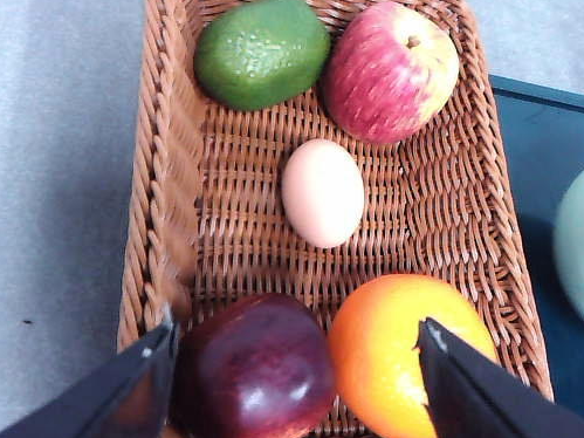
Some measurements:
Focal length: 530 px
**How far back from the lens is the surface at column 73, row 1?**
~30.8 centimetres.

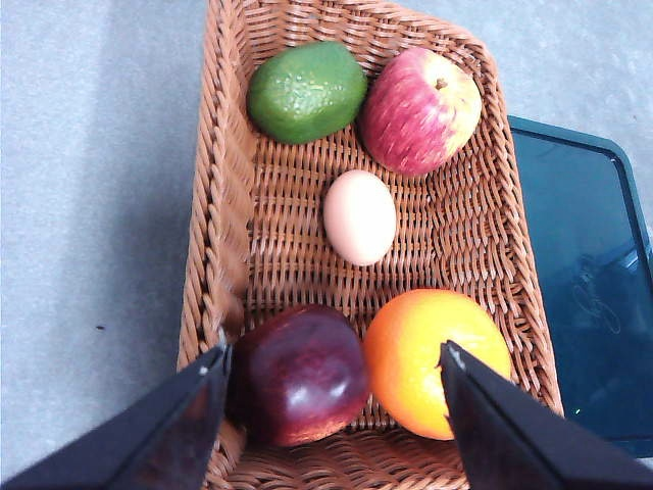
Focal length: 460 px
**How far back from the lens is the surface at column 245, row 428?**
~21.2 centimetres.

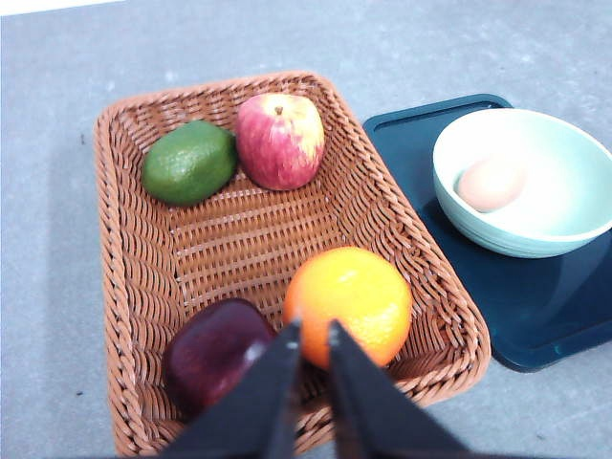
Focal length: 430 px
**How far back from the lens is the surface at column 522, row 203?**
~36.8 centimetres.

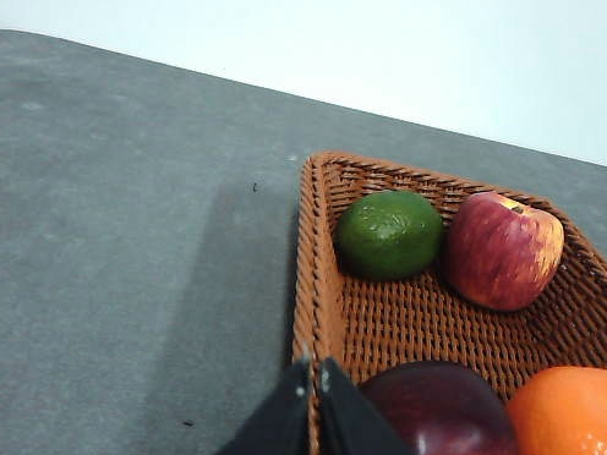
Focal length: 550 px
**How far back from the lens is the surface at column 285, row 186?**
~48.4 centimetres.

